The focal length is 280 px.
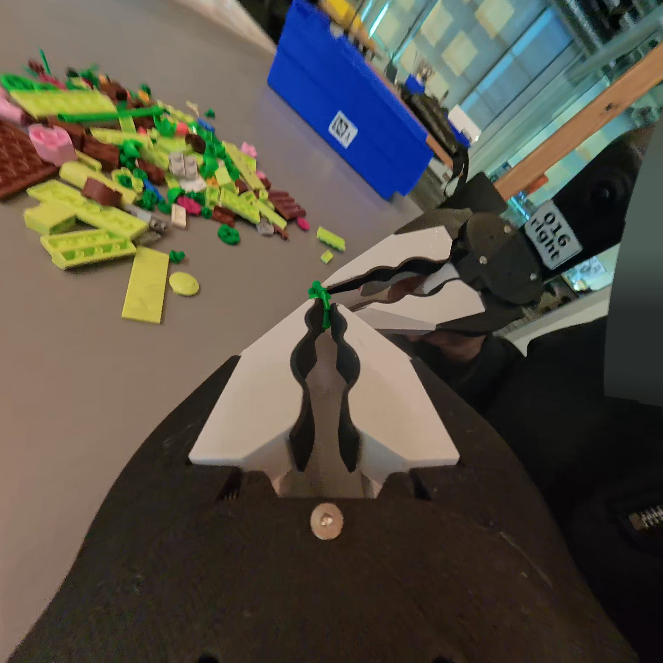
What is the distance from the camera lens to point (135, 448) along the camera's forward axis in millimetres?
114

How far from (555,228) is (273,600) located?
23.1 cm

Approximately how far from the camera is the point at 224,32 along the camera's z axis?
1.435ft

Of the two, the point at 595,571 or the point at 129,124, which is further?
the point at 129,124

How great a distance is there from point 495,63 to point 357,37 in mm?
3443

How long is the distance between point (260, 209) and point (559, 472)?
0.972ft

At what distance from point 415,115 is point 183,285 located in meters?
1.732

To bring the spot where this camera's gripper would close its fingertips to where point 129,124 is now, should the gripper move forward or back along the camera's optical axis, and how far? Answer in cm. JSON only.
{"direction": "forward", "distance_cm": 3.2}

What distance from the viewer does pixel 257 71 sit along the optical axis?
0.438 meters

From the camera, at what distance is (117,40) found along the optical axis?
0.816 feet

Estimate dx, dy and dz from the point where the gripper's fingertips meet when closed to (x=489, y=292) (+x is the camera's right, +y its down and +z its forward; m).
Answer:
(0.106, -0.012, 0.035)

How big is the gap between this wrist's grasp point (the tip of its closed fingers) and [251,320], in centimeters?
6.2

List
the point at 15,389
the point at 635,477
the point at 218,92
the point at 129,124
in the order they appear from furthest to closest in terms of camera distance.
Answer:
the point at 218,92 → the point at 129,124 → the point at 635,477 → the point at 15,389

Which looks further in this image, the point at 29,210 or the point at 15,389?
the point at 29,210

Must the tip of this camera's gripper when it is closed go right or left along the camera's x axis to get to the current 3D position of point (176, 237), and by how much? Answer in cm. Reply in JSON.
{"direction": "left", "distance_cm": 10.0}

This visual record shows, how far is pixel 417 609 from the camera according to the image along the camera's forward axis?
0.041 metres

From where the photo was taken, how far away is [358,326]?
0.112 meters

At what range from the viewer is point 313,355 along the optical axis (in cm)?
10.2

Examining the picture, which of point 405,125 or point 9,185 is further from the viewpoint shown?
point 405,125

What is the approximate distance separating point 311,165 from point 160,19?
0.225 metres

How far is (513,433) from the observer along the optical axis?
22.3 centimetres

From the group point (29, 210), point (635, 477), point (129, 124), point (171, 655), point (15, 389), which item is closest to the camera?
point (171, 655)

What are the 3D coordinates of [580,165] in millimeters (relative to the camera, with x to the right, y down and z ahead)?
(3918, -2607, 4380)

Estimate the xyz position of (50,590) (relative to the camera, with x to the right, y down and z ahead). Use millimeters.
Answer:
(-85, 79, 85)

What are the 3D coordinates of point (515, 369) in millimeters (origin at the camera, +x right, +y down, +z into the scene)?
(169, 35, 256)

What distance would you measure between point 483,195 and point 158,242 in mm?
2783

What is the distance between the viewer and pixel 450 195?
242.8 cm
